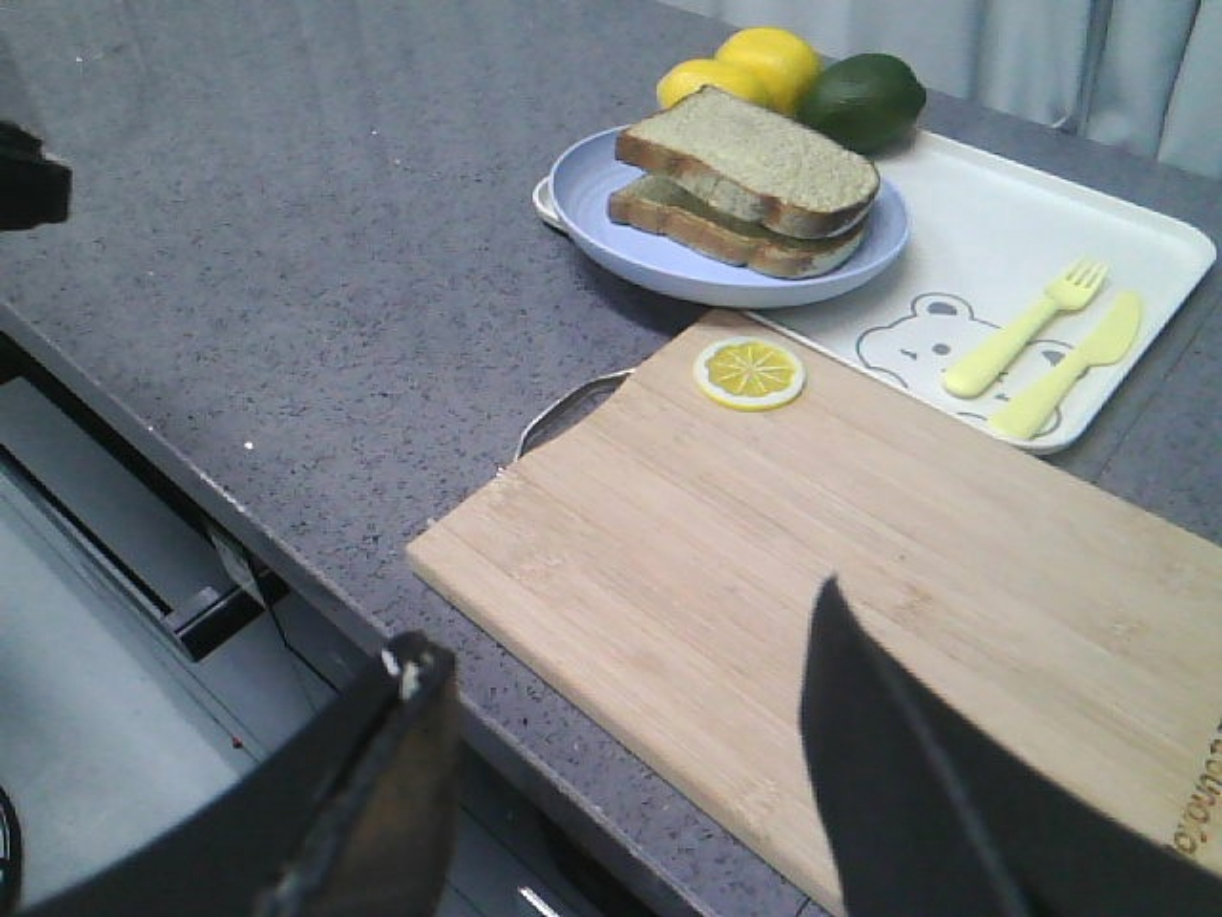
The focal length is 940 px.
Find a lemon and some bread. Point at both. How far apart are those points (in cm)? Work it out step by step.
Lemon: pixel (749, 373), depth ≈ 49.6 cm
Bread: pixel (652, 205), depth ≈ 57.7 cm
Difference in the image plane ≈ 11.8 cm
Depth difference = 57.7 − 49.6 = 8.1 cm
Total distance = √(difference in the image plane² + depth difference²) = √(11.8² + 8.1²) = 14.3 cm
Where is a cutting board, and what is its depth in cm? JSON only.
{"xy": [652, 554], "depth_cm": 41.6}
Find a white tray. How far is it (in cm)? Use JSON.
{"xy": [999, 224], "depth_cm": 62.7}
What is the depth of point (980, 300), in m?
0.568
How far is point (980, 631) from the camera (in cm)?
38.7
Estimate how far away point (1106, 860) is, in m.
0.065
